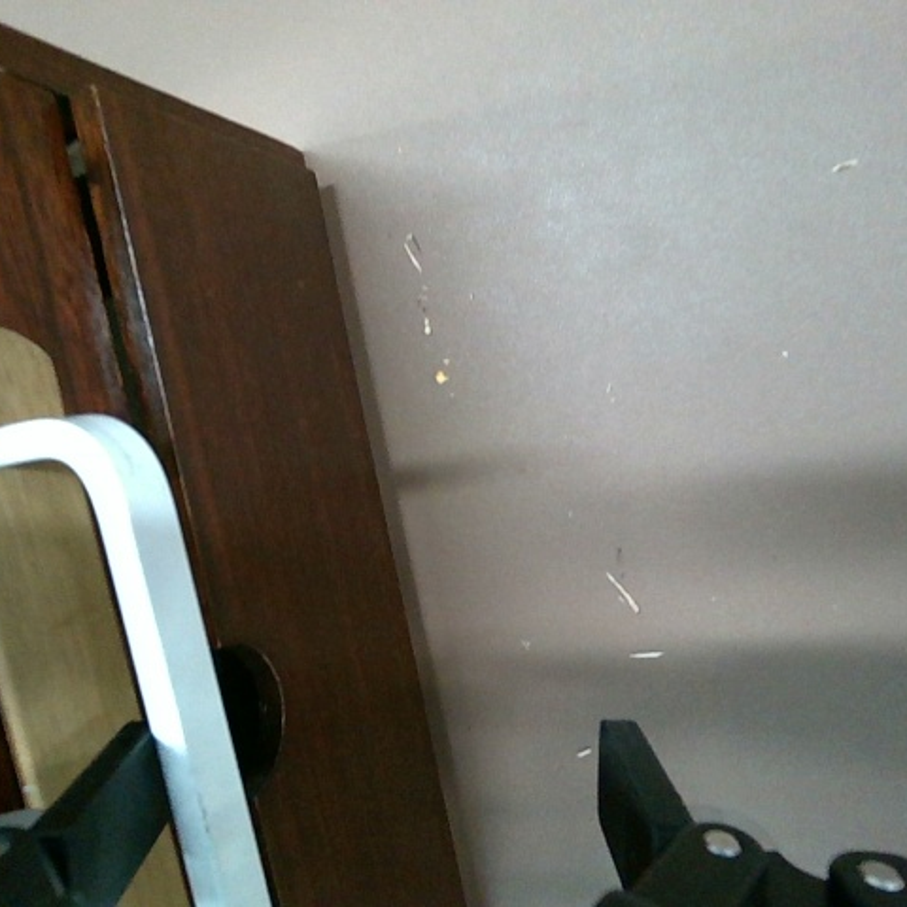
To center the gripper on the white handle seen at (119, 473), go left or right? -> Left.
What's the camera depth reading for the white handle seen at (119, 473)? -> 5.3 inches.
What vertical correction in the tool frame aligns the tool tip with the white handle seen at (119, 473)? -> Up: 2.5 inches.
